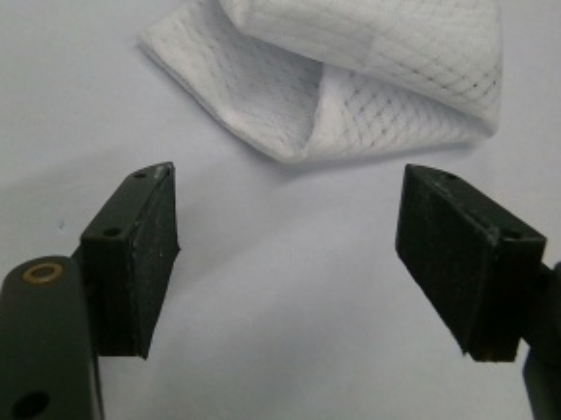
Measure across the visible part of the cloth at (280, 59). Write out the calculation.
Real size: about 13.2 cm
Edges: (155, 59), (500, 59)
Size in the image = 500 - 155 = 345 px
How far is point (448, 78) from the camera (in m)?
0.156
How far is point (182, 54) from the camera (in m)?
0.146
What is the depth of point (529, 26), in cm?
23.8
